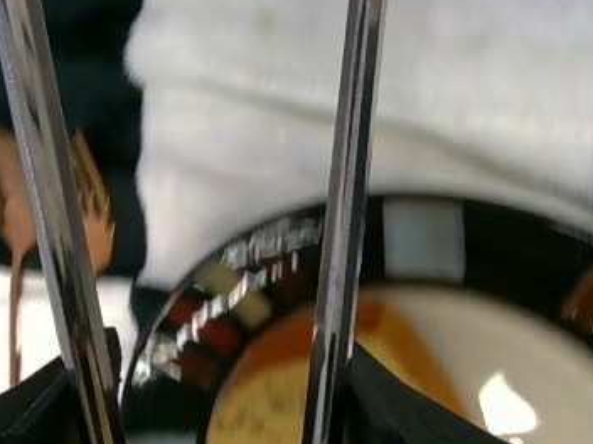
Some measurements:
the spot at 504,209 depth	18.5 cm
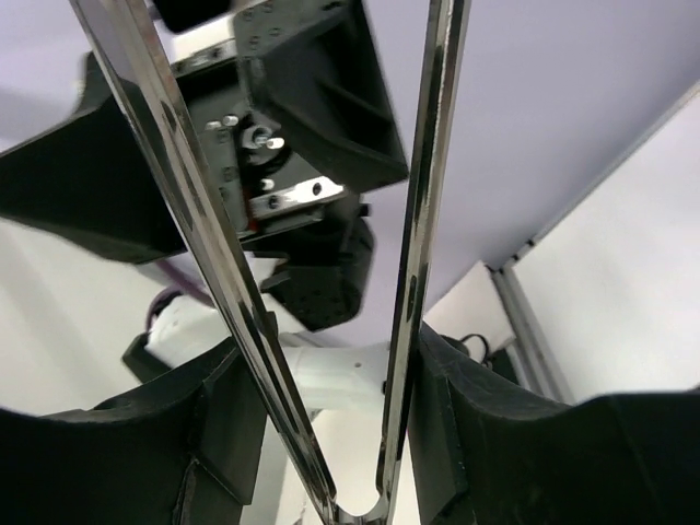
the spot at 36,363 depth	85.3 cm
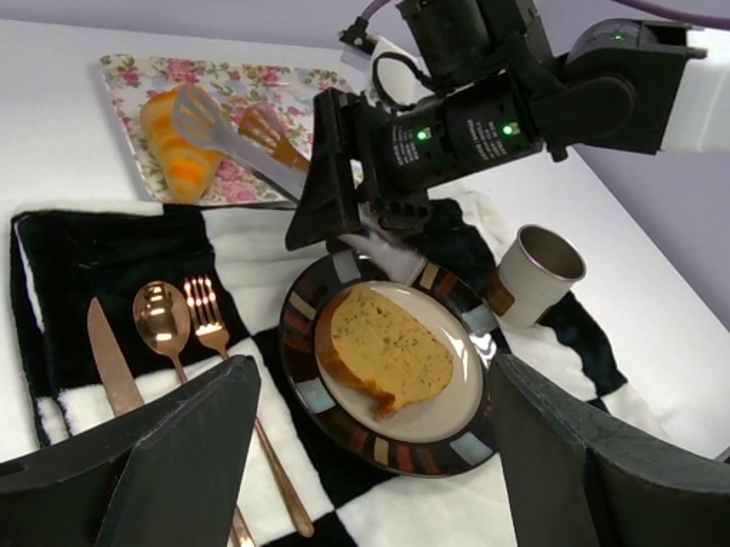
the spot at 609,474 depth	6.7 cm
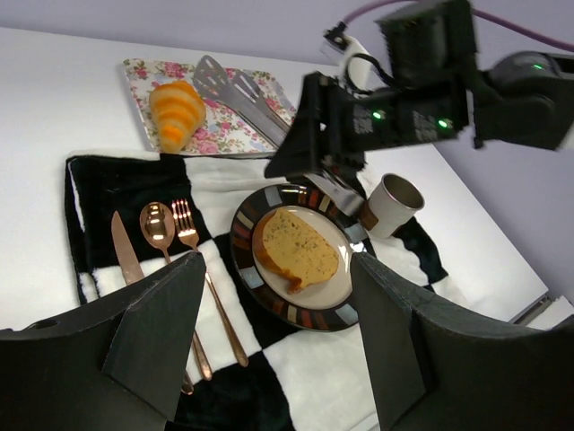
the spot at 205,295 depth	39.6 cm
